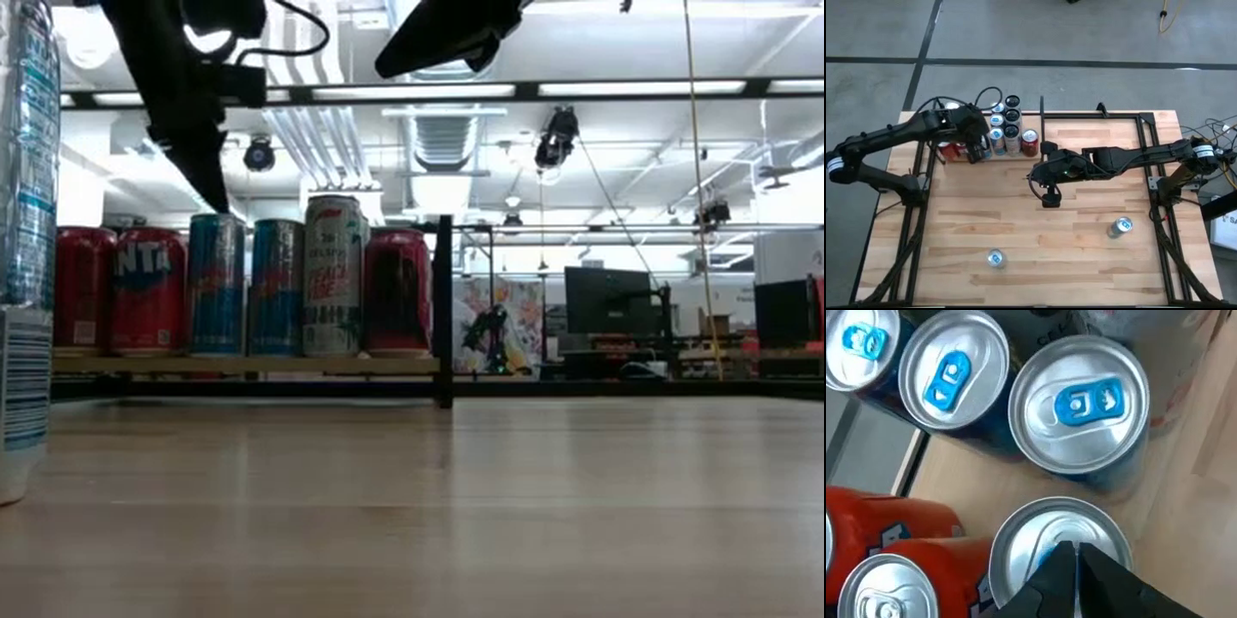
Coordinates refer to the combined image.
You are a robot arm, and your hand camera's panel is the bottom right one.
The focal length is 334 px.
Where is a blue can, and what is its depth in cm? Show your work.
Position in the image: (1021, 541)
Endpoints: (989, 562), (1117, 524)
Span in the image = √((1117 − 989)² + (562 − 524)²) = 134 px
True span ≈ 4.8 cm
Depth = focal length × true span ÷ span in the image = 334 × 4.8 ÷ 134 = 12.0 cm
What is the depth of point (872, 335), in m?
0.15
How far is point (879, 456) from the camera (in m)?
1.39
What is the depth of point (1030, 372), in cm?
12.6
